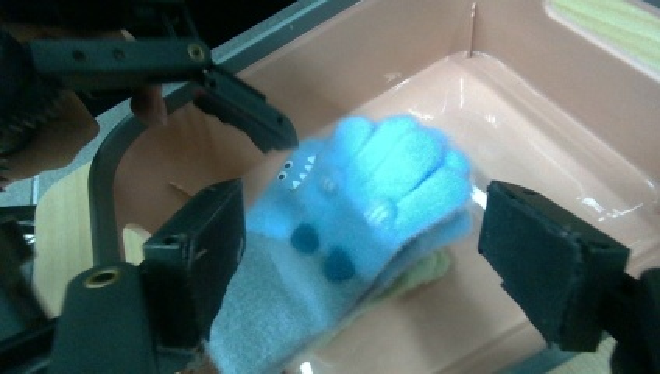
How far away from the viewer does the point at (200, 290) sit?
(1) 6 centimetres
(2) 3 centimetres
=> 1
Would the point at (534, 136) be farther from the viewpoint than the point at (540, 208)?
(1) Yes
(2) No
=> 1
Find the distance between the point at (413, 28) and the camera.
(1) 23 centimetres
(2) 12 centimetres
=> 1
